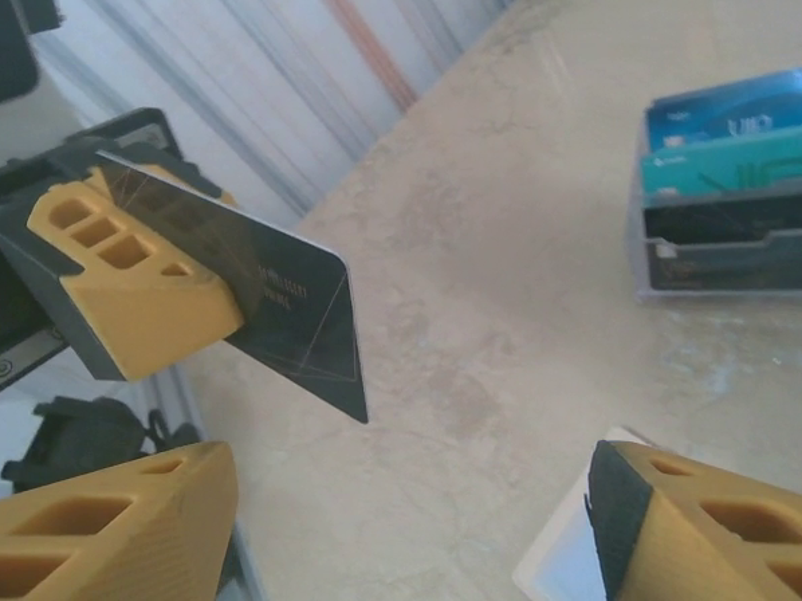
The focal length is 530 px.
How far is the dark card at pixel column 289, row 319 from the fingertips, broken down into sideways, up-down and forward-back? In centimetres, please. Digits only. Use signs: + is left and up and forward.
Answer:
[3.0, 0.7, 3.8]
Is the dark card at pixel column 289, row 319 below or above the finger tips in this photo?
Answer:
above
